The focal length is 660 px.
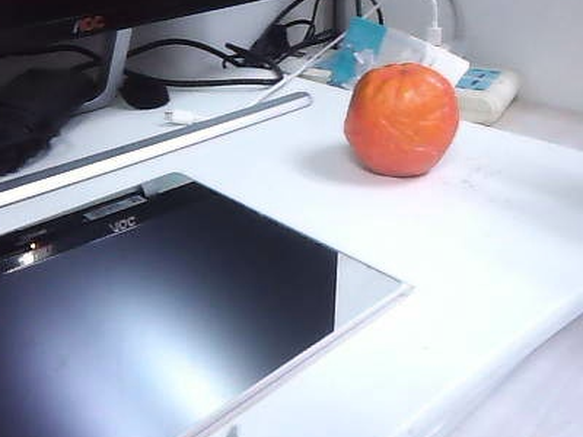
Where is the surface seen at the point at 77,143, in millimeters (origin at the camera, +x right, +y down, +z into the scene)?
(-163, -58, 507)

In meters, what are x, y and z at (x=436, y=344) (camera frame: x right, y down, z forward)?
(0.064, 0.055, 0.291)

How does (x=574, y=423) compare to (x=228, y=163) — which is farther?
(x=228, y=163)

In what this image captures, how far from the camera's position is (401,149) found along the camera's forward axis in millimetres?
417

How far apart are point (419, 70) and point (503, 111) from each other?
11.57 inches

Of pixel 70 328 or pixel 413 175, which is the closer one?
pixel 70 328

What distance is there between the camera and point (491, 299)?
1.053 ft

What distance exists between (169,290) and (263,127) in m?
0.24

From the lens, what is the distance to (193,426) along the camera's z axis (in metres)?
0.25

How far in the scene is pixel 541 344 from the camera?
0.30 m

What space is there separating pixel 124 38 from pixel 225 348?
1.089ft

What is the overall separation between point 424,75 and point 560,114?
337 millimetres

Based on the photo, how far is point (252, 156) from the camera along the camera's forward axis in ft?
1.59

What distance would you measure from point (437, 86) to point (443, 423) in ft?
0.75

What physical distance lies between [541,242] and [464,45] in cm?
46.9

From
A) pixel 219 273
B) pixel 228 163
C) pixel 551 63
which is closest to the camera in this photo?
pixel 219 273

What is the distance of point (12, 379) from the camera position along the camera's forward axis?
0.903 ft

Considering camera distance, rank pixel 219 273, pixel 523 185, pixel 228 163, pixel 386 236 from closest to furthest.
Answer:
pixel 219 273 < pixel 386 236 < pixel 523 185 < pixel 228 163

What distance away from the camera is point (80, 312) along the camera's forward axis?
1.033ft

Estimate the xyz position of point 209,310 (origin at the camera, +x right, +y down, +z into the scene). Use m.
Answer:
(-0.039, 0.044, 0.314)

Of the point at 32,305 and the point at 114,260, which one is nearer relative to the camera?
the point at 32,305

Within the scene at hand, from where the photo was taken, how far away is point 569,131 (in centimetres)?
64.8

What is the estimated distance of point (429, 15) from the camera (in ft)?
2.62
